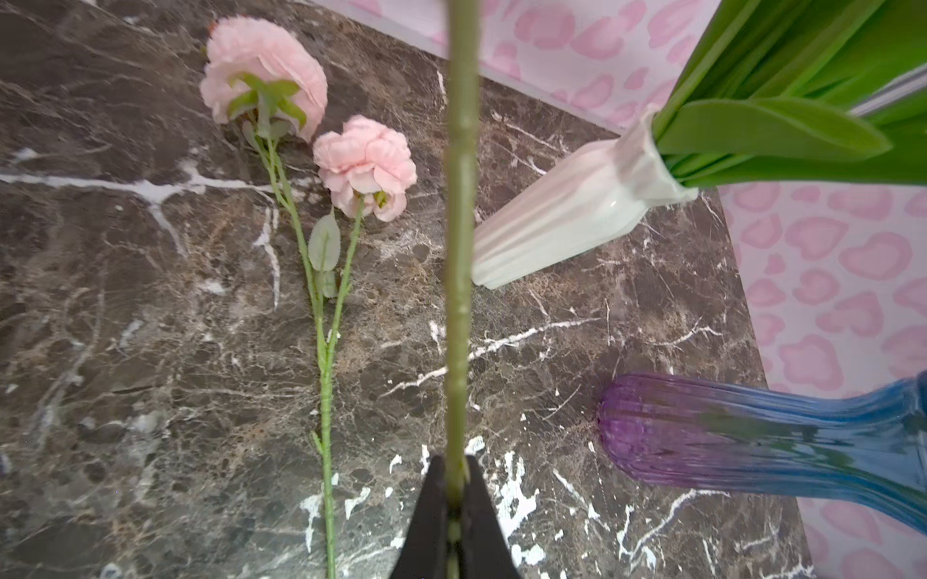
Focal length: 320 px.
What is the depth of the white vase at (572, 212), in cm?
20.4
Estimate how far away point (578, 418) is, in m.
0.344
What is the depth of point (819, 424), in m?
0.220
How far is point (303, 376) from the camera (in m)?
0.230
